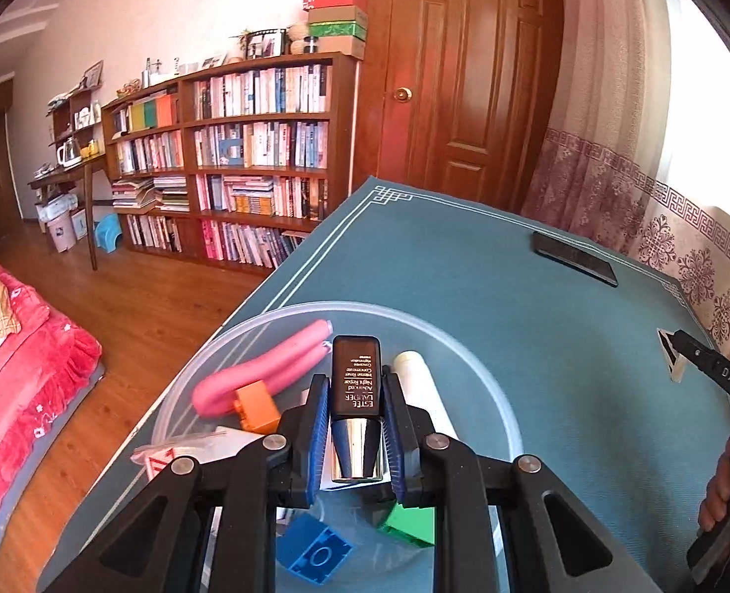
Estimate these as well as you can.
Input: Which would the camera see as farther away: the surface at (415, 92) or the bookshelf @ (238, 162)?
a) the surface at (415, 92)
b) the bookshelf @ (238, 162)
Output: b) the bookshelf @ (238, 162)
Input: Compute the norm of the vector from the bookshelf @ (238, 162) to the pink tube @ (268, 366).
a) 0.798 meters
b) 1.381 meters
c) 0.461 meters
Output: b) 1.381 meters
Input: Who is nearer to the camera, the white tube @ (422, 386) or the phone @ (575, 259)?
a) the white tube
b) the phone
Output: a) the white tube
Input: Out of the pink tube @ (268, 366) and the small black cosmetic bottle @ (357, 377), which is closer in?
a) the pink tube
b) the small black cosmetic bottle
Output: b) the small black cosmetic bottle
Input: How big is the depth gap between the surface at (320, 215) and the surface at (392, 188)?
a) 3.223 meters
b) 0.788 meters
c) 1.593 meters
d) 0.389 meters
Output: b) 0.788 meters
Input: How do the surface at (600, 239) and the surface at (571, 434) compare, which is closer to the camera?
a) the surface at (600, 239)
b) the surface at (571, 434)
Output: b) the surface at (571, 434)
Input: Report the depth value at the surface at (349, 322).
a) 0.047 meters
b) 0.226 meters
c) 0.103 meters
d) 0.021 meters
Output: b) 0.226 meters
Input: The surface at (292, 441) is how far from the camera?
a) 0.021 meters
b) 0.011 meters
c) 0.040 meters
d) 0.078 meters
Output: d) 0.078 meters
